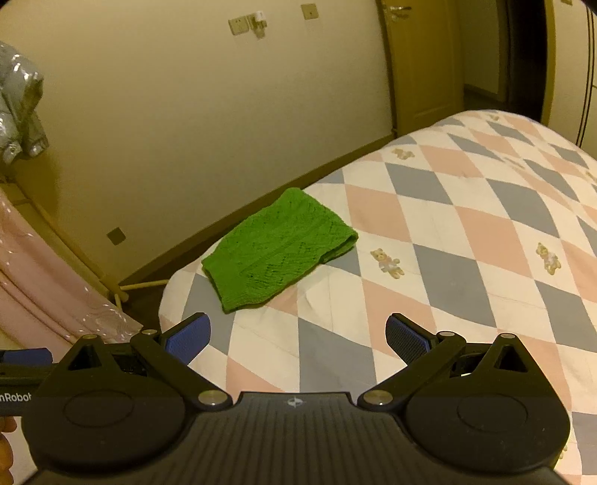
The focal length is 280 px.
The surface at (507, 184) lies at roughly 54 cm from the camera.
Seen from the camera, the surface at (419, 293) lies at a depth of 49 cm.
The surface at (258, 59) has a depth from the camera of 112 cm.
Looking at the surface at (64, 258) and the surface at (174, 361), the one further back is the surface at (64, 258).
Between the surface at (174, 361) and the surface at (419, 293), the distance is 50 cm.
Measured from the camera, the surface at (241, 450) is 4 cm away.
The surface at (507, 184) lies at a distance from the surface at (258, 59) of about 121 cm.
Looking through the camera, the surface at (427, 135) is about 78 cm away.
